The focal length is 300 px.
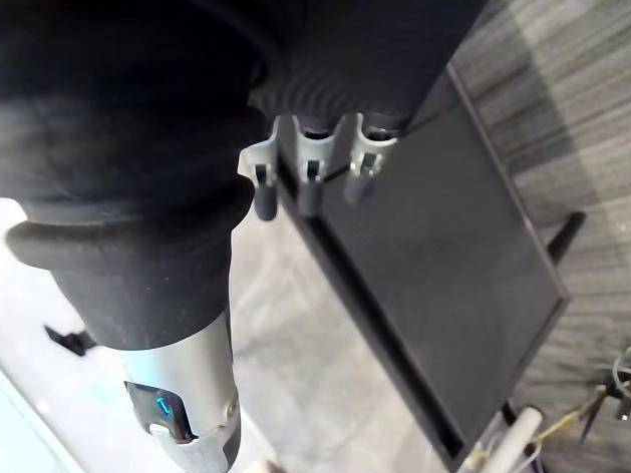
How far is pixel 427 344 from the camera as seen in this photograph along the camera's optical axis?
1.273ft

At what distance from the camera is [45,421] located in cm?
55.5

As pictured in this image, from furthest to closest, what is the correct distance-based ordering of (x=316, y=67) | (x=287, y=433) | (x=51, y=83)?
(x=287, y=433) > (x=316, y=67) > (x=51, y=83)

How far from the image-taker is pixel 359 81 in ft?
0.26

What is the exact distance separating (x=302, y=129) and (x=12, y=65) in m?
0.12

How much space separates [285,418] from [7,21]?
0.34 metres

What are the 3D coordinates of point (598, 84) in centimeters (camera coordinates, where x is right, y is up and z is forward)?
(45.6, 24.5, 50.5)

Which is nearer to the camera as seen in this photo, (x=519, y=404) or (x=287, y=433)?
(x=287, y=433)

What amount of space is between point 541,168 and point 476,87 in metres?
0.21

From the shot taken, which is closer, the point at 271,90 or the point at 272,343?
the point at 271,90

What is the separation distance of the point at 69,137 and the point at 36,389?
792 millimetres

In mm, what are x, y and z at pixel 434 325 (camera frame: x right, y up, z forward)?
(155, -115, 399)

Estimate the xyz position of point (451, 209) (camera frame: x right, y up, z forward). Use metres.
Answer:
(0.198, 0.039, 0.452)

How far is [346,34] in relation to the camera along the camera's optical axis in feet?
0.21

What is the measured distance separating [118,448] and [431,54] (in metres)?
0.83

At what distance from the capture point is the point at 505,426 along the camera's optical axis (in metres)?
1.02

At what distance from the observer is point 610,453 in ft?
2.90

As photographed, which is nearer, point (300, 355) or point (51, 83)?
point (51, 83)

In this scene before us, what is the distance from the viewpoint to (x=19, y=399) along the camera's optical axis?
544 mm

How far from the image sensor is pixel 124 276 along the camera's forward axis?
0.177ft

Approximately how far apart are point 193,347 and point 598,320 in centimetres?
95.9

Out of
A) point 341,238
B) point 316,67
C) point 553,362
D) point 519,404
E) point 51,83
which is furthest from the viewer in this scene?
point 519,404

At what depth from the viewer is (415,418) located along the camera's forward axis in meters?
0.36
